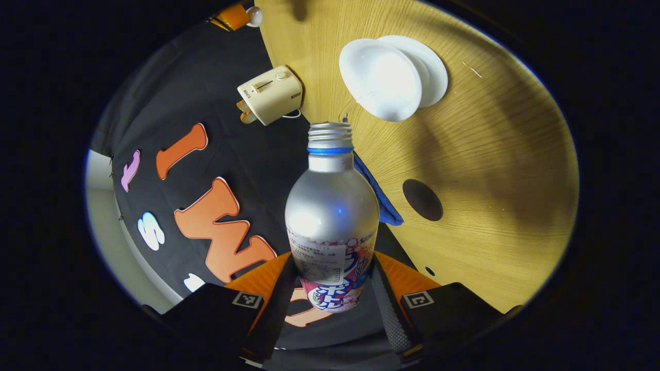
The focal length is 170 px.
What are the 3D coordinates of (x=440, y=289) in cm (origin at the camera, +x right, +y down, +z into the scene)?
(6.4, 6.6, 6.1)

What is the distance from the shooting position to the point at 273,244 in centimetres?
47.9

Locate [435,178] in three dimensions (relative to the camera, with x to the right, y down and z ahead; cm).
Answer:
(13.8, -1.5, 18.4)

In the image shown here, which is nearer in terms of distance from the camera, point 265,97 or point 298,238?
point 298,238

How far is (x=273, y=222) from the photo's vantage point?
492mm

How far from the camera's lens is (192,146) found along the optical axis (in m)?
0.450

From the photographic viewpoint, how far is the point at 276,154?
1.761ft

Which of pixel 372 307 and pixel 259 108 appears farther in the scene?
pixel 372 307

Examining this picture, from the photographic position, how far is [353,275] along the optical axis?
10.0 centimetres

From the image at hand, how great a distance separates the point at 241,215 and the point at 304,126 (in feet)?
1.390

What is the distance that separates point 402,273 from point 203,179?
66.7 centimetres

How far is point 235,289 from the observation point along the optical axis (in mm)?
73

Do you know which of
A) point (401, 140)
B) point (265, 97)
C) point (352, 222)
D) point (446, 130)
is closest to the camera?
point (352, 222)

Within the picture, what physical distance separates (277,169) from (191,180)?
37.7 cm

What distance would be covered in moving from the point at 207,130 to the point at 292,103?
33.7cm

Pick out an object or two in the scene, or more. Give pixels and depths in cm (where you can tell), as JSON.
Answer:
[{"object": "teacup", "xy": [380, 80]}, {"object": "dark round coaster", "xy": [423, 200], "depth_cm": 24.3}, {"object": "wooden table", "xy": [490, 180]}, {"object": "silver water bottle", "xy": [331, 216]}]

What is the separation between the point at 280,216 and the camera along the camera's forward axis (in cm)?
49.9

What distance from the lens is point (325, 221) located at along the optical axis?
8.4cm
